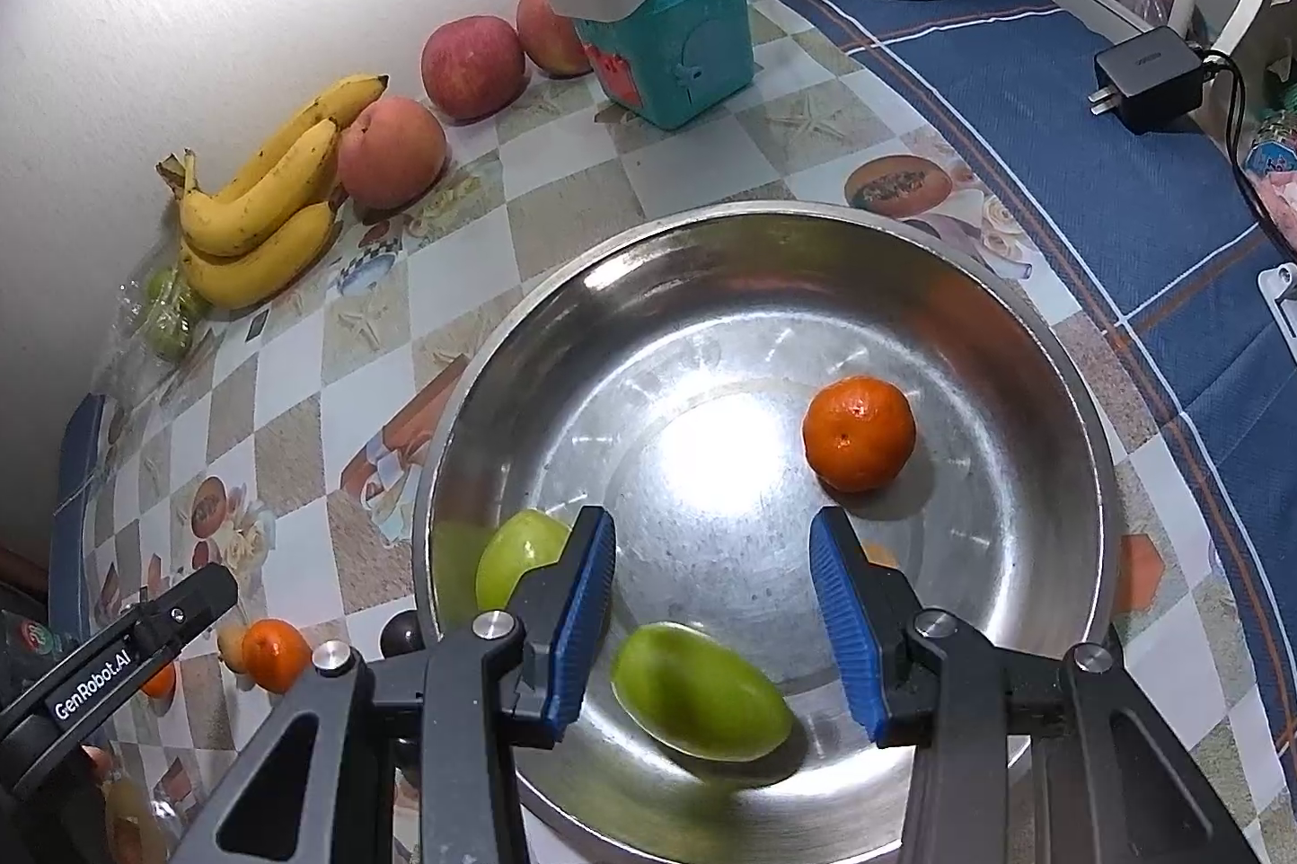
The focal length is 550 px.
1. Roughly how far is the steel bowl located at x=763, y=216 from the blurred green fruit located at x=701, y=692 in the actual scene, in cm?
16.1 cm.
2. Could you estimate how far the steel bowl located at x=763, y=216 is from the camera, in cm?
19.9 cm.
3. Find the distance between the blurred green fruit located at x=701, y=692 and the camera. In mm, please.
128 mm.
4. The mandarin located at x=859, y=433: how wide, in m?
0.036 m.
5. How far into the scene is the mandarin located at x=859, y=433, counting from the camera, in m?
0.159 m.
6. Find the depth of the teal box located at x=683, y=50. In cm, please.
23.5 cm.
